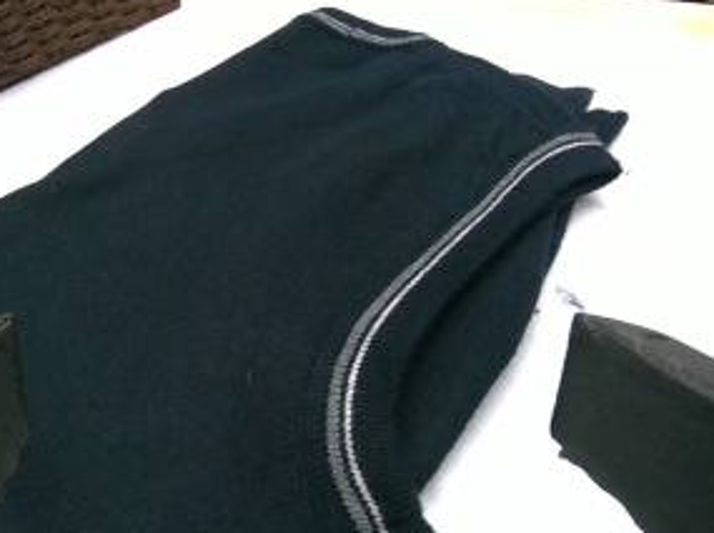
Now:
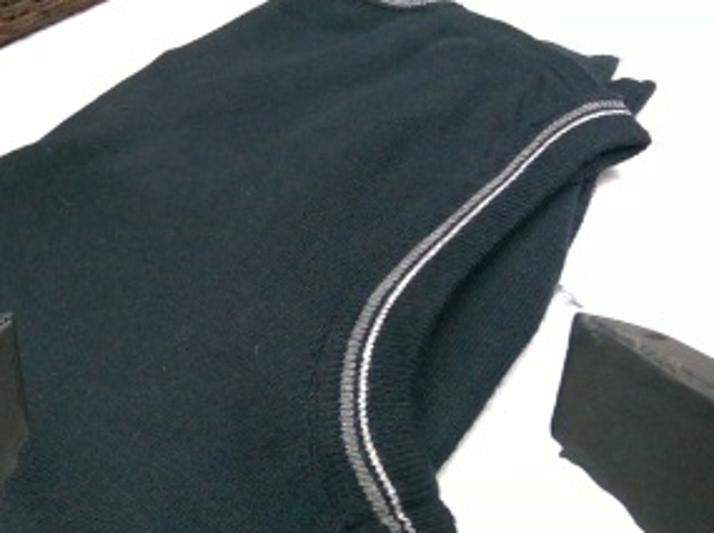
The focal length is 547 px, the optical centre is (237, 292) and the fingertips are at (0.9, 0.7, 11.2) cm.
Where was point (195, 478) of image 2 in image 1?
[190, 500]
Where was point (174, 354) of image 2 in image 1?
[170, 382]
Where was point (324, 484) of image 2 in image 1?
[311, 504]
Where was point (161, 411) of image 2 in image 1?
[158, 437]
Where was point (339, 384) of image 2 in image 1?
[325, 409]
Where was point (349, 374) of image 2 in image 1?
[335, 399]
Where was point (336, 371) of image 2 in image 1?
[323, 397]
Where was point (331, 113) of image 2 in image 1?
[319, 149]
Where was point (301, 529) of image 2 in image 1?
out of view
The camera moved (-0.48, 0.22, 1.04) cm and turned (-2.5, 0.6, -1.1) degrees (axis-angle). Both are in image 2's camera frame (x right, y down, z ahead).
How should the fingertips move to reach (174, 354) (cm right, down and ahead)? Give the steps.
In image 1: (170, 382)
Lens distortion: small, but the shift is too small to rely on once the turn is undone
Depth by eye: about 18.7 cm
Right of the camera = (x - centre x) * depth / focal length = (174 - 237) * 18.7 / 547 = -2.2 cm
Down from the camera = (y - centre y) * depth / focal length = (354 - 292) * 18.7 / 547 = 2.1 cm
From the fingertips = (right, down, depth) - fingertips = (-2.2, 2.1, 18.7) - (0.9, 0.7, 11.2) = (-3.1, 1.4, 7.5) cm
Would the fingertips close on that exact spot? no
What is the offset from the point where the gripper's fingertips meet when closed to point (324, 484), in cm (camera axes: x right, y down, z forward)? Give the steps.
In image 1: (311, 504)
Lens distortion: small
Corrected for the turn = (311, 504) rotated by (2.5, -0.6, 1.1) degrees = (300, 478)
Shift in x = 300 - 324 = -24 px
Pixels from centre = 300 - 237 = 63 px
Depth = (focal length * move right - pixels from centre * move ahead) / shift = (547 * (-0.48) - 63 * 1.04) / (-24) = (-262.56 - 65.52) / (-24) = -328.08 / (-24) = 13.7 cm
Right of the camera = (x - centre x) * depth / focal length = (324 - 237) * 13.7 / 547 = 2.2 cm
Down from the camera = (y - centre y) * depth / focal length = (484 - 292) * 13.7 / 547 = 4.8 cm
From the fingertips = (right, down, depth) - fingertips = (2.2, 4.8, 13.7) - (0.9, 0.7, 11.2) = (1.3, 4.1, 2.5) cm
Would the fingertips close on that exact spot? no
